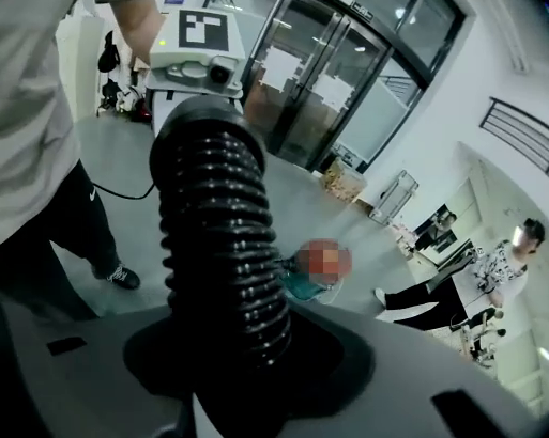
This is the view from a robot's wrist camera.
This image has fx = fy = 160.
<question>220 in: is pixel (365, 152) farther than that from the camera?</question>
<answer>No</answer>
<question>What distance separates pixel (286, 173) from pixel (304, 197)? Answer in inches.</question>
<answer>20.6 in</answer>
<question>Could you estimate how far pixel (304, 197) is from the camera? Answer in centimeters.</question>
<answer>225.8 cm</answer>
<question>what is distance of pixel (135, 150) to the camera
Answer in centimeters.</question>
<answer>129.2 cm</answer>
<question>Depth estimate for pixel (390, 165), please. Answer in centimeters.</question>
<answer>261.7 cm</answer>
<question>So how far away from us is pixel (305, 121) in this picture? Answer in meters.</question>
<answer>2.409 m</answer>
